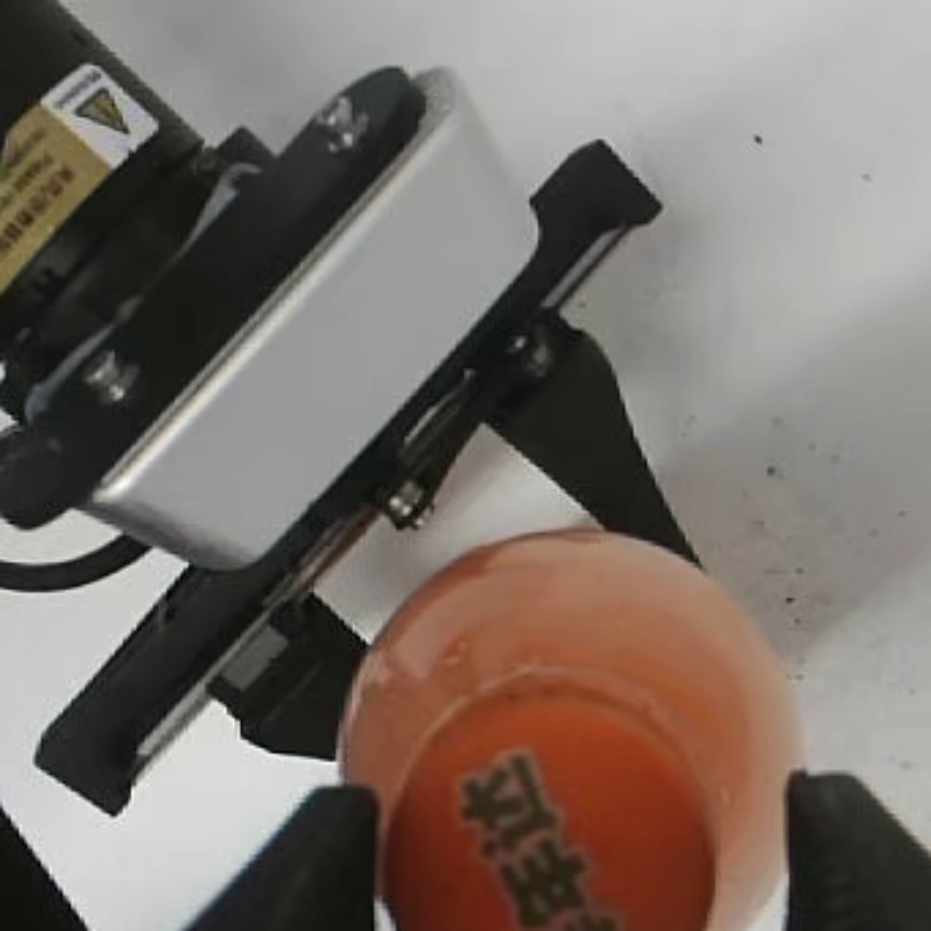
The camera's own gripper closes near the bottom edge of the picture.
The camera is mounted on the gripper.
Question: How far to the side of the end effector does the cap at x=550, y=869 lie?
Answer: left by 0.3 centimetres

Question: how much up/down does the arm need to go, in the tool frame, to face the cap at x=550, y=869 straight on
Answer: up by 0.6 centimetres

